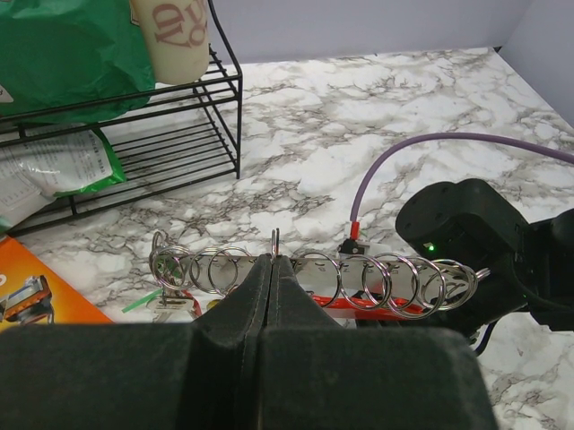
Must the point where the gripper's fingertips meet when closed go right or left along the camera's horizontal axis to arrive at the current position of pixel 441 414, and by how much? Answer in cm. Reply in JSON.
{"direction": "right", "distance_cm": 1.9}

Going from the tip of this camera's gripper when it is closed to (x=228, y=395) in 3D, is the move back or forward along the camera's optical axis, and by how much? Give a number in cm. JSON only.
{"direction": "back", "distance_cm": 9.3}

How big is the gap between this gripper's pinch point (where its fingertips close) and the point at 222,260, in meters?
0.027

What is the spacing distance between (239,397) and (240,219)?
41.7 cm

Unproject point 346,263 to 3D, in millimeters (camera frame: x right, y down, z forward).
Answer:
(26, 21, 163)

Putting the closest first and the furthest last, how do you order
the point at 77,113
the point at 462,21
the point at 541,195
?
the point at 77,113 → the point at 541,195 → the point at 462,21

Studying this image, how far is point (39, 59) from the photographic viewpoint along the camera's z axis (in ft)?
0.887

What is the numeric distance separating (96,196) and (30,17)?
24.6 centimetres

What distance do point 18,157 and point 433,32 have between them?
2.570ft

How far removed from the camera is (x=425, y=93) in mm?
685

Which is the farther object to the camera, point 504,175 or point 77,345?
point 504,175

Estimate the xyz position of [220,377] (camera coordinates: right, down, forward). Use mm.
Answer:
(-10, 22, 49)

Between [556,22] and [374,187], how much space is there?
60.0 centimetres

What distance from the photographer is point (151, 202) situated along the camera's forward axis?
46.3cm

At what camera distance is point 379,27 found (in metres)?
0.694

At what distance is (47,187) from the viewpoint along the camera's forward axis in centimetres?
36.5

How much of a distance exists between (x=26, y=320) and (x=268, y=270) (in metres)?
0.345

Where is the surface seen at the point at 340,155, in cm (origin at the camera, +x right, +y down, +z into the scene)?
(8.1, -10.2, 56.0)

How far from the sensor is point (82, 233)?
1.397ft

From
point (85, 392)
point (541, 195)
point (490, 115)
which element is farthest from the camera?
point (490, 115)

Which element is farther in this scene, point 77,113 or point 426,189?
point 77,113

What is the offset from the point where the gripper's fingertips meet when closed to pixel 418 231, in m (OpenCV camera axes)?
(0.103, -0.010, 0.113)

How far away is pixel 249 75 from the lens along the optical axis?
0.637 m

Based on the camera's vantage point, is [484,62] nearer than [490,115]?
No

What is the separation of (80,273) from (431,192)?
382mm

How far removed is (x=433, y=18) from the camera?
2.355 feet

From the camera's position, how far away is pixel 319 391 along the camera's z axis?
0.030m
